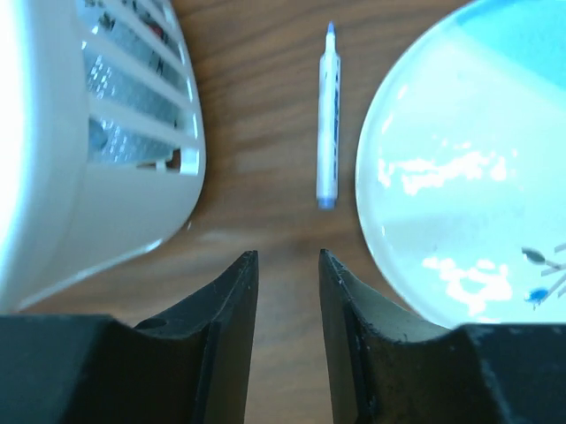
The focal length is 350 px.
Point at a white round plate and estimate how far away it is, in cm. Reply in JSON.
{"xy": [461, 170], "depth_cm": 20.1}
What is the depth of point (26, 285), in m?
0.101
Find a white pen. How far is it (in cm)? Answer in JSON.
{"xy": [329, 83], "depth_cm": 21.1}
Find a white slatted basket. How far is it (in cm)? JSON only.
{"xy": [99, 97], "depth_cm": 11.2}
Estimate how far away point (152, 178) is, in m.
0.154
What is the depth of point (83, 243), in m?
0.123
